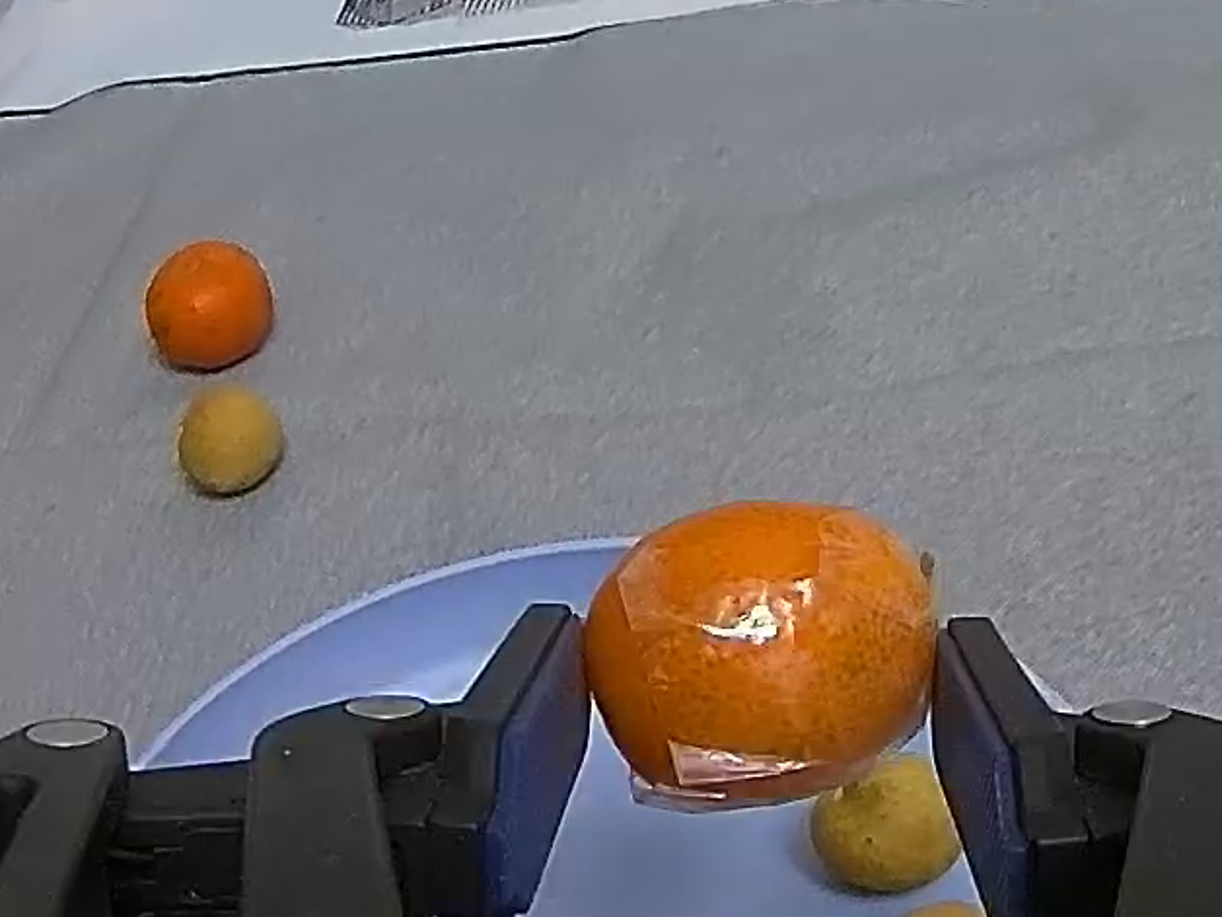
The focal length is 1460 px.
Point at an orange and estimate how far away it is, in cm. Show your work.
Position in the image: (759, 647)
Endpoints: (758, 503), (758, 801)
Size in the image = 801 − 503 = 298 px
Actual size ≈ 3.0 cm
Depth = focal length × actual size / size in the image = 1460 × 3.0 / 298 = 14.7 cm
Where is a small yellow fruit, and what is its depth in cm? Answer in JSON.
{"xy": [230, 437], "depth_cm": 35.2}
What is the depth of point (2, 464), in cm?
37.3
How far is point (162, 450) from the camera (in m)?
0.374
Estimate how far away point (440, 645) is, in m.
0.290
